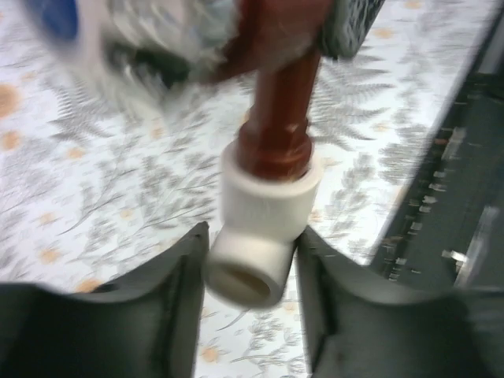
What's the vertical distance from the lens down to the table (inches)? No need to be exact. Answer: 13 inches.
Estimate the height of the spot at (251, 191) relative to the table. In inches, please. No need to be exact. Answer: 9 inches.
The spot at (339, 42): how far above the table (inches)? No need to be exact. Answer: 11 inches.
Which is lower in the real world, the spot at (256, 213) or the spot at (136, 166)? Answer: The spot at (136, 166).
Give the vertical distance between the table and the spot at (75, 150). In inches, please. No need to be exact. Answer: 0 inches.
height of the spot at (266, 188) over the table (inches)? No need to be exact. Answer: 9 inches.
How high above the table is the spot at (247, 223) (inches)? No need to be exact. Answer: 9 inches.
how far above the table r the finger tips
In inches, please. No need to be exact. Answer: 7 inches.
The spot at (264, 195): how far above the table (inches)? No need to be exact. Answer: 9 inches.
